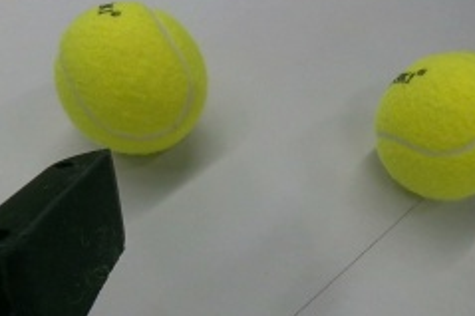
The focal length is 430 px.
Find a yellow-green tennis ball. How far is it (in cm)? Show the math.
Position in the image: (130, 64)
Endpoints: (61, 52), (202, 104)
Size in the image = sqrt((202 - 61)^2 + (104 - 52)^2) = 150 px
True size ≈ 5.9 cm
Distance = focal length * true size / size in the image = 430 * 5.9 / 150 = 16.9 cm
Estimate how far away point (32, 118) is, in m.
0.22
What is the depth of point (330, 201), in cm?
21.2
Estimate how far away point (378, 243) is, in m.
0.20
